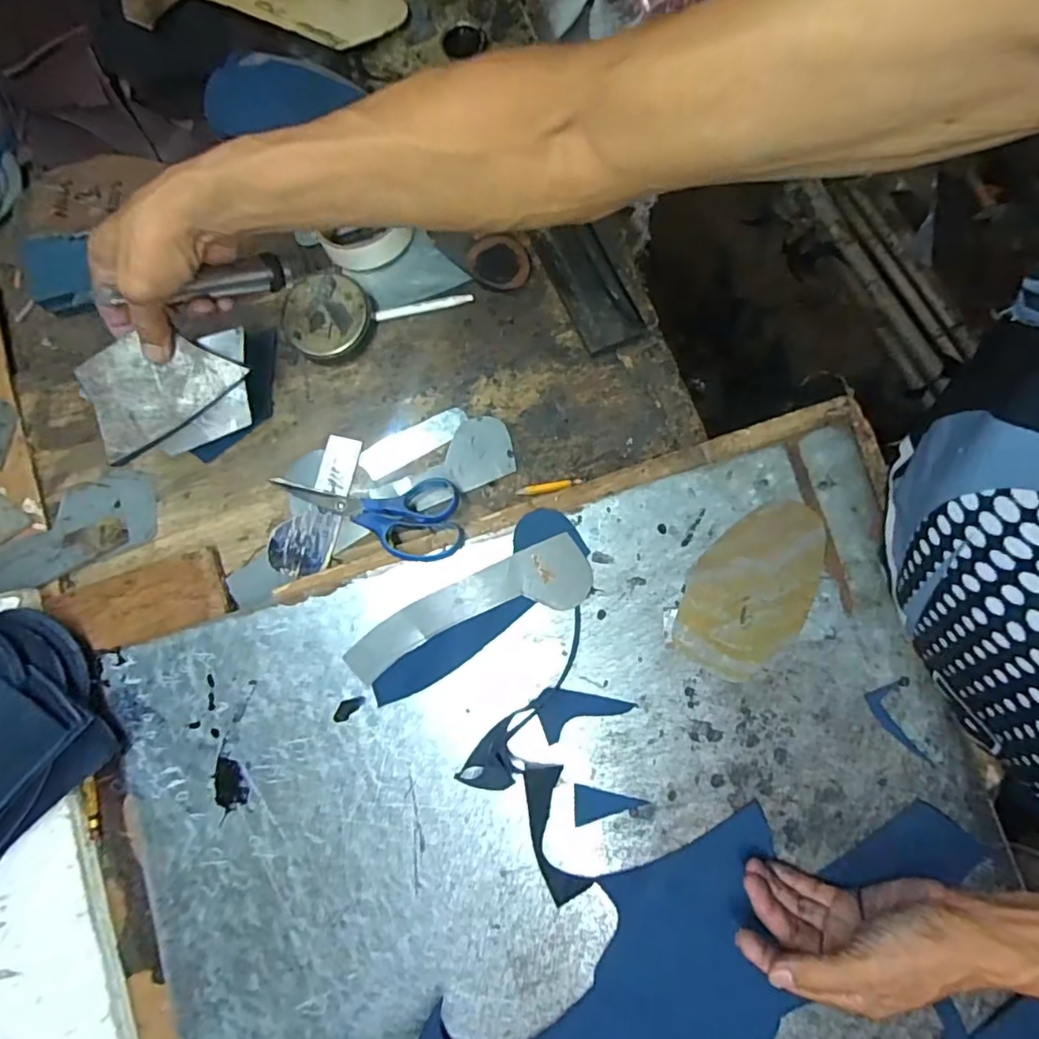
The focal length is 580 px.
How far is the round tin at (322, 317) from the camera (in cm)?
51.2
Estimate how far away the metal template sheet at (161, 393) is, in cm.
43.0
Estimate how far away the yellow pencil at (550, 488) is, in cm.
49.6
